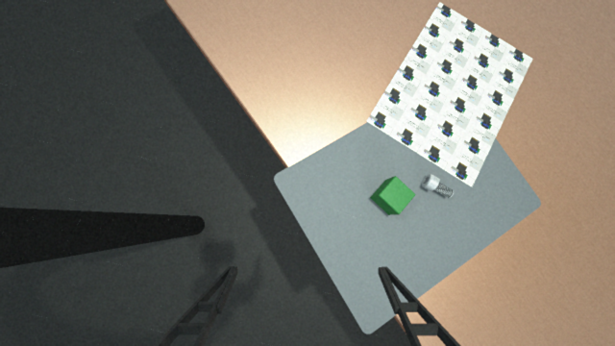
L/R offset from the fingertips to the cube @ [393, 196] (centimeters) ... right 12.5
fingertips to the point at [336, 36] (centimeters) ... 44.1
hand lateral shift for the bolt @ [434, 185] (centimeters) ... right 19.9
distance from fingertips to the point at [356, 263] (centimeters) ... 26.7
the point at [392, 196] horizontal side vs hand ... right
